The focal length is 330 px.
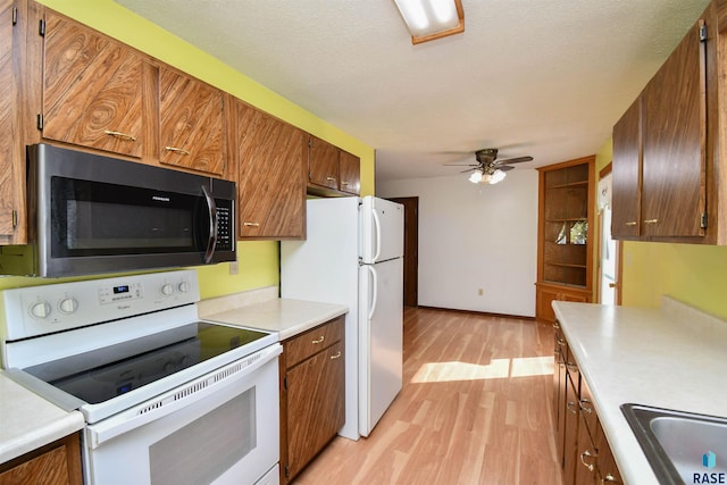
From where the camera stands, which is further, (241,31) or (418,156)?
(418,156)

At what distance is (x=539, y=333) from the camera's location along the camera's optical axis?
4.32m

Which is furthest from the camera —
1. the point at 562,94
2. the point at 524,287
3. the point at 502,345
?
the point at 524,287

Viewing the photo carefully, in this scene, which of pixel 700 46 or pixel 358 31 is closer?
pixel 700 46

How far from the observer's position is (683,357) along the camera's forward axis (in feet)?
4.32

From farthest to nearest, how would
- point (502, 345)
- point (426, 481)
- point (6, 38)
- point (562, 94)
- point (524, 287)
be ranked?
point (524, 287), point (502, 345), point (562, 94), point (426, 481), point (6, 38)

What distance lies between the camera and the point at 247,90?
6.71ft

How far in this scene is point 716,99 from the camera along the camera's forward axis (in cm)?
92

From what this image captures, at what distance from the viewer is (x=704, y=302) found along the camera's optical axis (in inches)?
64.3

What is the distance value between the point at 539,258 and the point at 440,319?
5.57ft

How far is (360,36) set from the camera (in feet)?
5.23

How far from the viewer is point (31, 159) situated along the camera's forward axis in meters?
0.98

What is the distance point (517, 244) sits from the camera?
5004 millimetres

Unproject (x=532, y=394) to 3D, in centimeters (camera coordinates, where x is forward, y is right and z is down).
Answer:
(275, 141, 127)

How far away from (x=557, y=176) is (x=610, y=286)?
2086 mm

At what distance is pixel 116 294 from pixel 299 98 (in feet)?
5.43

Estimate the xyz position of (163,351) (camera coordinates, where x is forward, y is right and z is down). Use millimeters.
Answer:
(1330, -809, 440)

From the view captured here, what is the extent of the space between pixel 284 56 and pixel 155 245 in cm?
120

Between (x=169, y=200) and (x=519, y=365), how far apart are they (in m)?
3.43

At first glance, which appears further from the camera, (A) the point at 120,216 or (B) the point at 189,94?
(B) the point at 189,94

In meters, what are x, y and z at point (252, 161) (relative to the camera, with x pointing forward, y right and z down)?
(1.78, -0.60, -0.44)

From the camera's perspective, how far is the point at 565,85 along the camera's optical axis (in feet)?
6.89

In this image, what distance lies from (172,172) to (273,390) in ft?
3.49
